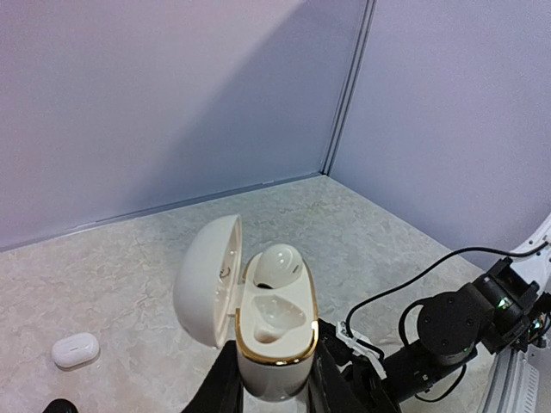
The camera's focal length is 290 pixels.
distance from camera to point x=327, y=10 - 70 centimeters
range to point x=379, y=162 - 91 centimeters
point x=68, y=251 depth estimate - 44 centimeters
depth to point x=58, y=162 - 44 centimeters
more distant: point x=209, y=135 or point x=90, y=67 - Point x=209, y=135
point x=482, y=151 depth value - 66 centimeters
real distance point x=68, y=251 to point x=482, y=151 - 100 centimeters
